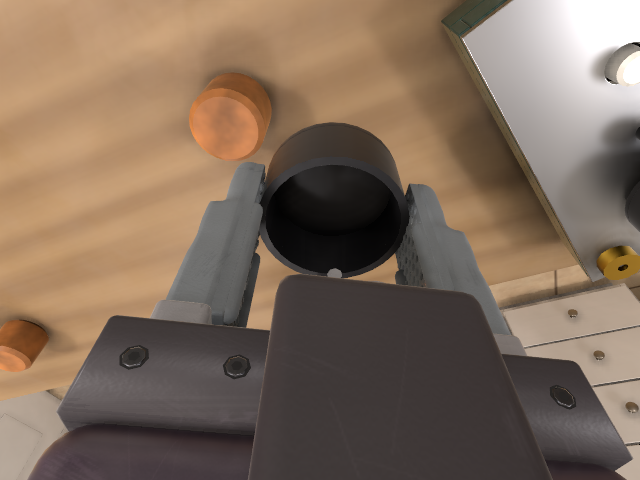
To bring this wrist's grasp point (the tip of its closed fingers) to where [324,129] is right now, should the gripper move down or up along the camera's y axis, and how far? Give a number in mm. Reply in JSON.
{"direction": "up", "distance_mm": 27}

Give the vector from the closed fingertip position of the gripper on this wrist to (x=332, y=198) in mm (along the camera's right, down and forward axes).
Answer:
(0, -3, 12)

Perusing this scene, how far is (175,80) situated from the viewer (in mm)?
267

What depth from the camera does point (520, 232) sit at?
0.34m

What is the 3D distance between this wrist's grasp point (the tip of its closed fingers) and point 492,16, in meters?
0.13

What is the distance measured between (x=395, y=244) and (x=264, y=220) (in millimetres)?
53

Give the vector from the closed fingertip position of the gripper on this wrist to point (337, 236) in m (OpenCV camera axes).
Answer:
(0.003, 0.014, 0.024)

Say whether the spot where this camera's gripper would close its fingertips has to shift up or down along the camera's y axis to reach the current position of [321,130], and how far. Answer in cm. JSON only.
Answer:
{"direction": "up", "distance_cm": 2.7}

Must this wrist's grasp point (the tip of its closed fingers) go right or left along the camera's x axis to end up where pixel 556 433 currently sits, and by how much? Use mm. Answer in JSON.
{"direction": "right", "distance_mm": 36}

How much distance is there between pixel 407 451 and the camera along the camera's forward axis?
3.8 centimetres

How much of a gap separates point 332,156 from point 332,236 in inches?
2.38

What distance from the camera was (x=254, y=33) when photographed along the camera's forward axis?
247mm

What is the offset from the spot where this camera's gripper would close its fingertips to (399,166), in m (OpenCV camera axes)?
(0.059, -0.043, 0.147)

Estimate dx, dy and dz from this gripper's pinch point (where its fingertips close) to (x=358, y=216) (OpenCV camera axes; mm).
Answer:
(12, 5, 17)

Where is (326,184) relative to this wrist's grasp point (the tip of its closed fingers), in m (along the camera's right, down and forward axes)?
(-0.002, -0.009, 0.007)

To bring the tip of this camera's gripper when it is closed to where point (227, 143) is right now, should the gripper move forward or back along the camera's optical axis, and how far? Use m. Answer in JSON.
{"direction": "forward", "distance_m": 0.094}

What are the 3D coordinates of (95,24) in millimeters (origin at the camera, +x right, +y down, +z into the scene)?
(-146, -140, 246)

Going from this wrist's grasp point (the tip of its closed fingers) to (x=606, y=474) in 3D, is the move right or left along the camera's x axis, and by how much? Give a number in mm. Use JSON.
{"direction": "right", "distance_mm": 41}

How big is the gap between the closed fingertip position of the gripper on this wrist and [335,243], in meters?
0.03

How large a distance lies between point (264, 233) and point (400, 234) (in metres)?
0.05
